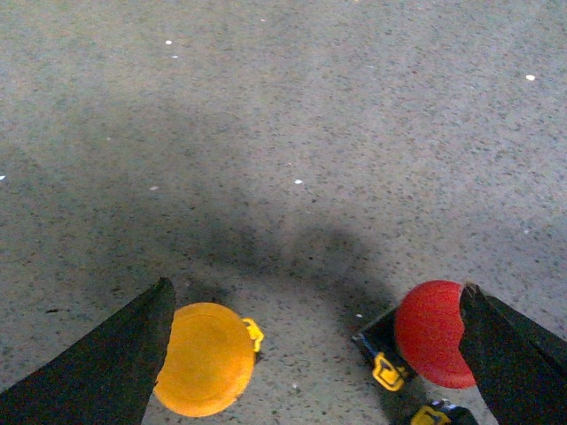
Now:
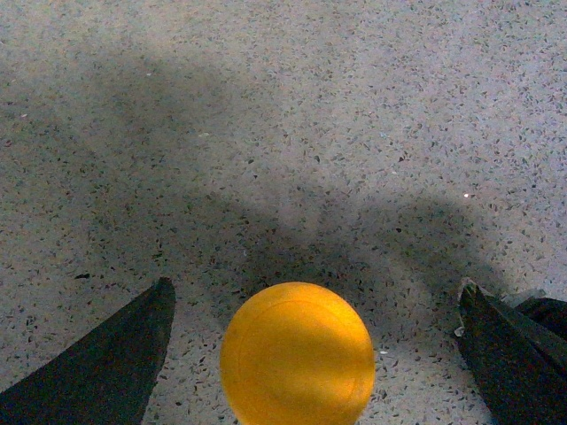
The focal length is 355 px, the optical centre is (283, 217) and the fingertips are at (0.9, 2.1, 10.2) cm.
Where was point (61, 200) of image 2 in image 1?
[33, 248]
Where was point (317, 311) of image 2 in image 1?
[214, 321]
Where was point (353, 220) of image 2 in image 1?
[274, 251]
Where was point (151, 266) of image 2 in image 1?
[110, 299]
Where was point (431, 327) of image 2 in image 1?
[335, 334]
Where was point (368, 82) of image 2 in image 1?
[288, 139]
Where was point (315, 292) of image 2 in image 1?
[214, 308]
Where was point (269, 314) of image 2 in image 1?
[182, 325]
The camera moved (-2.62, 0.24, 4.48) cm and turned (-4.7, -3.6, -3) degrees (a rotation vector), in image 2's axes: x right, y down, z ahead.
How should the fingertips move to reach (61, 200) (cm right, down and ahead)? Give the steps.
Match in image 1: (33, 248)
Lens distortion: small
Without the rotation = (33, 248) rotated by (4.7, 3.6, 3) degrees = (65, 206)
Parallax in y = 206 − 200 = 6 px, too small to triangulate
Estimated depth ≈ 17.7 cm
Right of the camera = (x − centre x) × depth ÷ focal length = (61 − 283) × 17.7 ÷ 355 = -11.1 cm
Down from the camera = (y − centre y) × depth ÷ focal length = (200 − 217) × 17.7 ÷ 355 = -0.8 cm
Offset = (right, down, depth) − fingertips = (-11.1, -0.8, 17.7) − (0.9, 2.1, 10.2) = (-12.0, -2.9, 7.5) cm
Is that point where the fingertips would close? no
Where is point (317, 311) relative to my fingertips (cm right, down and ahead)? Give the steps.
Match in image 1: (214, 321)
Lens distortion: small
Without the rotation = (214, 321) rotated by (4.7, 3.6, 3) degrees = (234, 286)
Parallax in x = 234 − 317 = -83 px
Pixels from centre = 234 − 283 = -49 px
Depth = (focal length × move right − pixels from centre × move ahead) ÷ parallax = (355 × (-2.62) − (-49) × 4.48) ÷ (-83) = (-930.1 − (-219.52)) ÷ (-83) = -710.58 ÷ (-83) = 8.6 cm
Right of the camera = (x − centre x) × depth ÷ focal length = (317 − 283) × 8.6 ÷ 355 = 0.8 cm
Down from the camera = (y − centre y) × depth ÷ focal length = (311 − 217) × 8.6 ÷ 355 = 2.3 cm
Offset = (right, down, depth) − fingertips = (0.8, 2.3, 8.6) − (0.9, 2.1, 10.2) = (-0.1, 0.2, -1.6) cm
Is that point where the fingertips would close? yes
